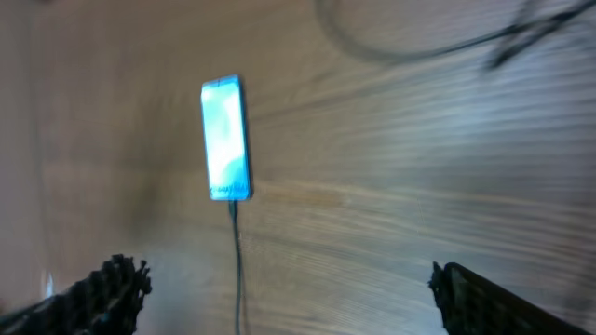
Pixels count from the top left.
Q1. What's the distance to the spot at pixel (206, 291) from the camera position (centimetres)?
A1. Looks like 46.4 cm.

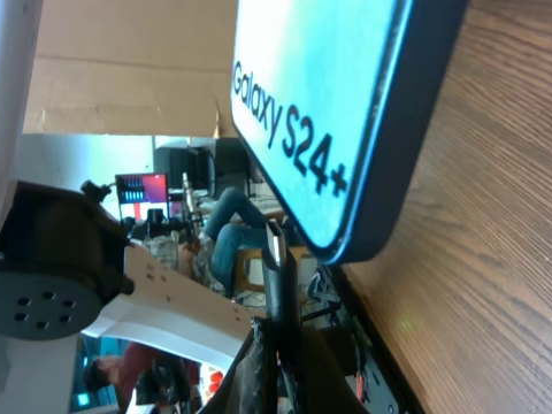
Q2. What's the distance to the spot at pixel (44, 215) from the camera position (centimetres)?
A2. Looks like 25.2 cm.

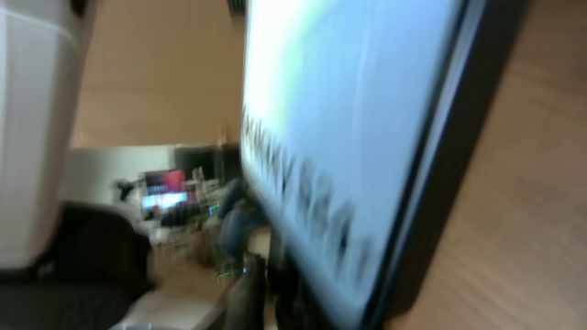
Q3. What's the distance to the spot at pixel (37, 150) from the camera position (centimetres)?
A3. Looks like 16.1 cm.

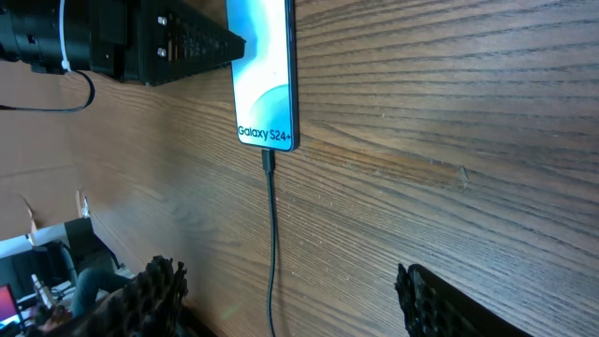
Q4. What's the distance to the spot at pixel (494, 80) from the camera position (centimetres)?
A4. Looks like 16.3 cm.

